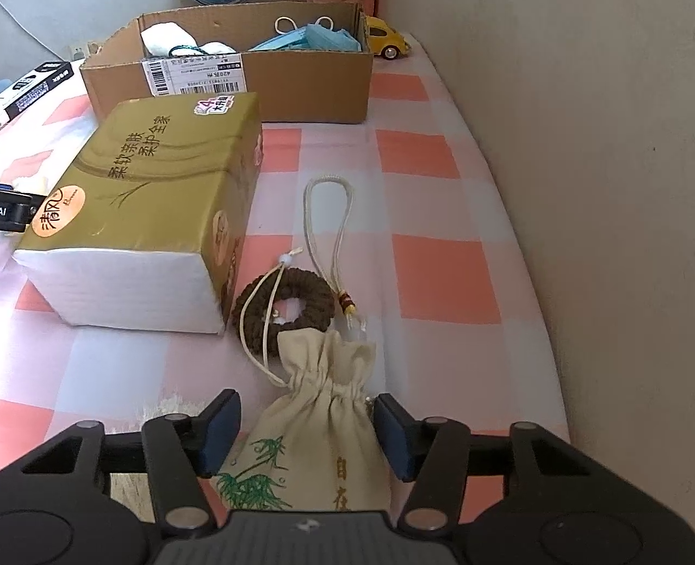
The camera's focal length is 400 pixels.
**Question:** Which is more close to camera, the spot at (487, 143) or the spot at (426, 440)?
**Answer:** spot at (426, 440)

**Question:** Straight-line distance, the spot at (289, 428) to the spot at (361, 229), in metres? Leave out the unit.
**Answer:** 0.135

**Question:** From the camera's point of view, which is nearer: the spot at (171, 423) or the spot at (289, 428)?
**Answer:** spot at (171, 423)

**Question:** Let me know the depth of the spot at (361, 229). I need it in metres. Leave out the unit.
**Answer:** 0.231

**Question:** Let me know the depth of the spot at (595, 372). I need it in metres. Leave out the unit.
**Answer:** 0.164

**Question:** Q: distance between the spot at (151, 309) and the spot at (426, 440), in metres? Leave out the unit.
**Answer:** 0.130

